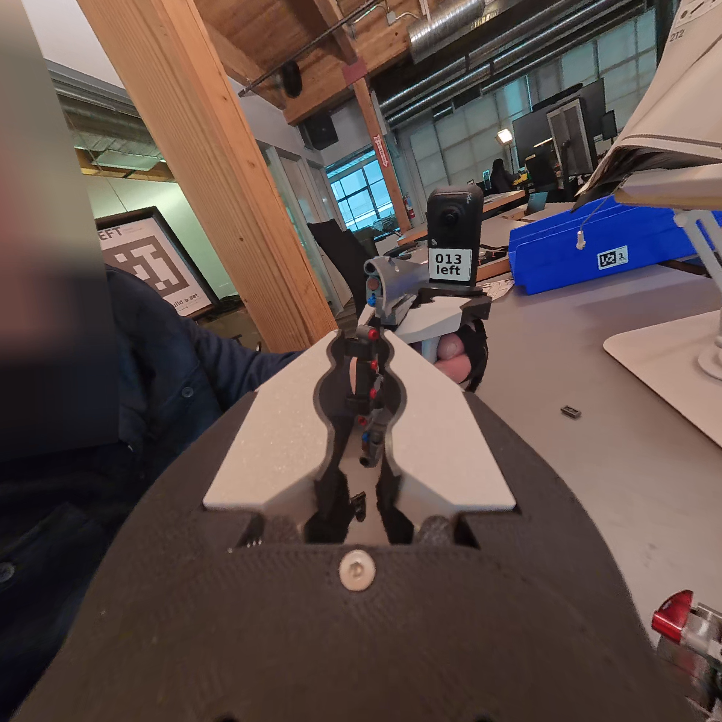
[request] Which is nearest the camera out of the blue bin seen at [601, 250] and the bench seen at [586, 449]? Reply in plain English.
[reply] The bench is closer to the camera.
[request] What's the length of the vector from the blue bin seen at [601, 250] to the booklet stand seen at [664, 359]? Answer in centimeters. Reply in plain English.
[reply] Estimated: 29.8 cm.
[request] How far from the camera would you say pixel [545, 52] is? Answer in centimeters. Reply in plain English.
[reply] Roughly 490.8 cm.
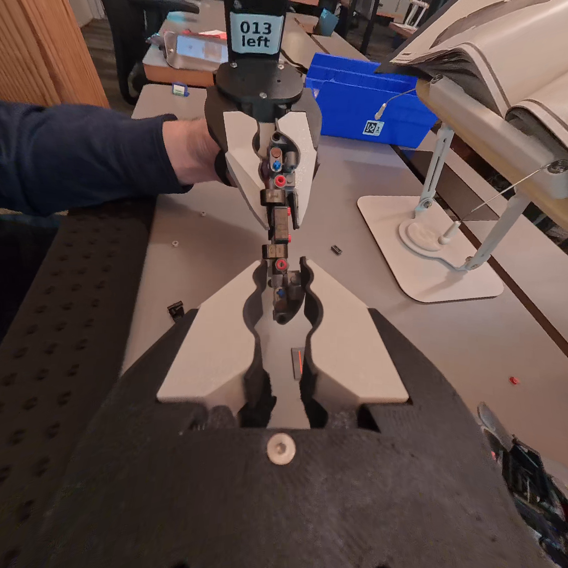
[request] Which is nearest the camera out of the black perforated mat seen at [61, 307] and pixel [430, 40]? Reply in plain English.
[reply] The black perforated mat seen at [61, 307] is closer to the camera.
[request] What's the length of the vector from pixel [124, 12] to the black perforated mat seen at [61, 307]? Answer in centimeters. Reply in plain English.
[reply] Estimated: 133.2 cm.
[request] How far from the camera would you say pixel [334, 119] is? Answer in centimeters. Reply in plain English.
[reply] Roughly 53.4 cm.
